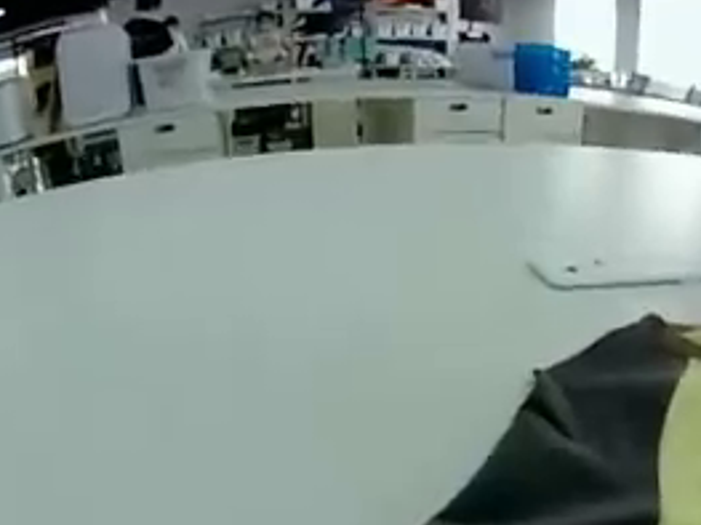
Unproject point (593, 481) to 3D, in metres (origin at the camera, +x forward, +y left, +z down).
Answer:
(0.204, -0.101, 0.085)

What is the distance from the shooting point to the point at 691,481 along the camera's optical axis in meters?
0.20

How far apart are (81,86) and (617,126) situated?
2503 mm

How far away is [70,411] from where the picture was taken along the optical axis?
276mm

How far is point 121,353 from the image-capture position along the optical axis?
335mm

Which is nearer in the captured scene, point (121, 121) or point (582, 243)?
point (582, 243)

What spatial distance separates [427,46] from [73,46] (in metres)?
4.19

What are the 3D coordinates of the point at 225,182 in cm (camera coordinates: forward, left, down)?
(78.2, 17.4, -11.8)

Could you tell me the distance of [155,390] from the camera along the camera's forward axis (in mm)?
294

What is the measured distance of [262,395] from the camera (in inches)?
11.22

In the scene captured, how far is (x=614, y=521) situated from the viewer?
0.18 meters

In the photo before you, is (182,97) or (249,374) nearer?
(249,374)

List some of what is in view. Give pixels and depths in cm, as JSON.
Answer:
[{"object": "table", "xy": [131, 387], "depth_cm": 29.7}, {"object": "flat sheet", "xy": [651, 273], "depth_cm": 44.0}]

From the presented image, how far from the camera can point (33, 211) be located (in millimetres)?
774

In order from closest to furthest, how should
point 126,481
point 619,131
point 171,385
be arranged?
1. point 126,481
2. point 171,385
3. point 619,131

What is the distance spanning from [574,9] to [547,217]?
20.835 feet

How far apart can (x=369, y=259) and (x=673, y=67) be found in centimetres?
563.2

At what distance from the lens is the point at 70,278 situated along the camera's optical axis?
1.553 ft
